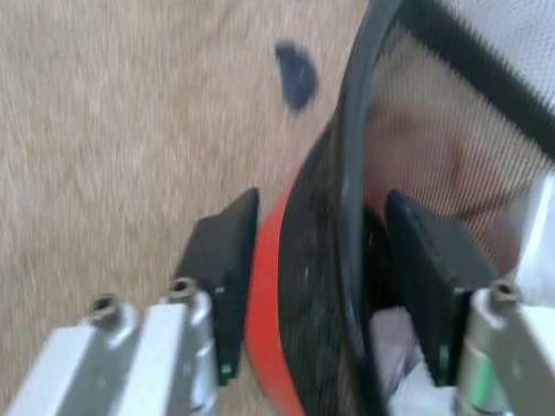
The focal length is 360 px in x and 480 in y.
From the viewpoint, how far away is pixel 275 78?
0.398m

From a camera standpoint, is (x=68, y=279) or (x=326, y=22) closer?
(x=68, y=279)

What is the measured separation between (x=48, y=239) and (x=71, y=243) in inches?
0.67

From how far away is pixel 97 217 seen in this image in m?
0.320

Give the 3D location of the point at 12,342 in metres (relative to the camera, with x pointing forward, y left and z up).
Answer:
(0.285, 0.202, -0.077)

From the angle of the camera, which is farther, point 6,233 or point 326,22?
point 326,22

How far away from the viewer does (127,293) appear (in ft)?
1.032

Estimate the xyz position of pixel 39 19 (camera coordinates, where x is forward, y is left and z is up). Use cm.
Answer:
(33.7, 21.4, 12.7)

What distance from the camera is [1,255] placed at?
295 mm

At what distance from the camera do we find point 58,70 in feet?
1.095

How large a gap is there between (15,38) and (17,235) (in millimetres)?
132

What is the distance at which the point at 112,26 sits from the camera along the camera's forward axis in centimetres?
35.6

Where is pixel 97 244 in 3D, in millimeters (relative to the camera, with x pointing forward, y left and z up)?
(316, 153, -23)

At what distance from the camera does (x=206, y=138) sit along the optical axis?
364 millimetres

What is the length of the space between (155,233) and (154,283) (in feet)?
0.111

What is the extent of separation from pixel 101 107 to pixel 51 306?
13.6 centimetres

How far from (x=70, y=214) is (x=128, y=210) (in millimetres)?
45

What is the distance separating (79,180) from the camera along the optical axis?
0.322m

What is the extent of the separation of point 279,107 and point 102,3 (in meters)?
0.186

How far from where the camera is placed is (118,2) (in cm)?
36.2

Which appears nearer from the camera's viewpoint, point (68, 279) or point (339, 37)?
point (68, 279)
